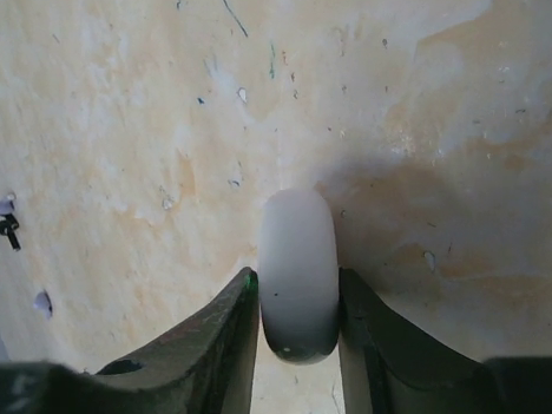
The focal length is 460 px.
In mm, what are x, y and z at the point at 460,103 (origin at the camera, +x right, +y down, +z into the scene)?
(43, -24, 106)

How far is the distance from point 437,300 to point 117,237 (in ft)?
0.690

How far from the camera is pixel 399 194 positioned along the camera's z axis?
12.6 cm

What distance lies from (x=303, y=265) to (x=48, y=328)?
0.453 m

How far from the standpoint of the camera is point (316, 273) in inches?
4.91

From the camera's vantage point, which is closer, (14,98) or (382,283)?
(382,283)

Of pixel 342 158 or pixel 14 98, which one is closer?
pixel 342 158

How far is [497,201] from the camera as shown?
0.106 metres

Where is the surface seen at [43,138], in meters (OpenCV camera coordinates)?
(-0.159, -0.047, 0.328)

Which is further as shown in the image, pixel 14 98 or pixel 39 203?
pixel 39 203

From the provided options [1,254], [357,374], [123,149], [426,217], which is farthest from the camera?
[1,254]

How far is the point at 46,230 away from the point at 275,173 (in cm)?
29.6

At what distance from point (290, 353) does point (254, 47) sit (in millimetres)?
96

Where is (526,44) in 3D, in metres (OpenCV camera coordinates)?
(0.052, -0.034, 0.092)

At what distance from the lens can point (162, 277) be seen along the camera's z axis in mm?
255

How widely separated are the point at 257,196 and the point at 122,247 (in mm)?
141

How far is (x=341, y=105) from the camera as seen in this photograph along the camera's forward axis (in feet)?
0.433

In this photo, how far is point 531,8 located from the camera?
8.9 cm

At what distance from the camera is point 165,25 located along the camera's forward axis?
184 millimetres

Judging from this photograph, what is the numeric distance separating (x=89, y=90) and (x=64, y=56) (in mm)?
29

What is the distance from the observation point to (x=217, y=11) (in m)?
0.159

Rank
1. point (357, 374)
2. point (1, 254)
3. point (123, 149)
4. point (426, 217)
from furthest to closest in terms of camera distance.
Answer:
point (1, 254) > point (123, 149) > point (426, 217) > point (357, 374)

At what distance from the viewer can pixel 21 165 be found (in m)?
0.385
